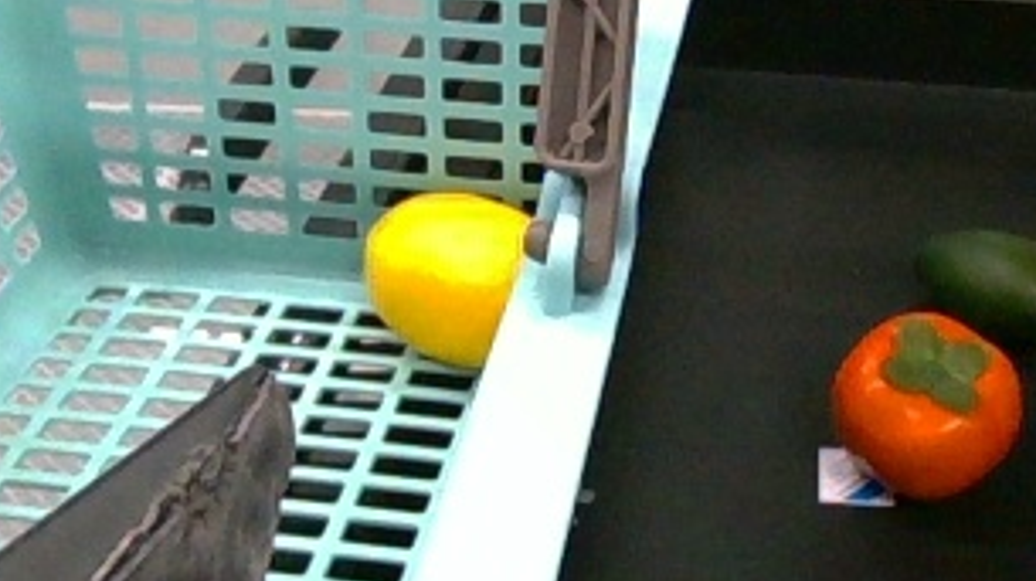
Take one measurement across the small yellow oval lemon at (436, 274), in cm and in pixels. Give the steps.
Physical span: about 5.3 cm
Edge pixels: (409, 345), (466, 196)
Apparent span = sqrt((466 - 409)^2 + (345 - 196)^2) = 160 px
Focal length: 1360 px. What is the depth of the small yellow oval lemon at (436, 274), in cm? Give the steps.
Distance = focal length * physical span / apparent span = 1360 * 5.3 / 160 = 45.0 cm
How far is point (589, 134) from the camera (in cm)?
20.8
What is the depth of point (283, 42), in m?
0.465
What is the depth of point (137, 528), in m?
0.079
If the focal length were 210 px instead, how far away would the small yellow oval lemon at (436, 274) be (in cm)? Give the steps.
Distance = focal length * physical span / apparent span = 210 * 5.3 / 160 = 7.0 cm
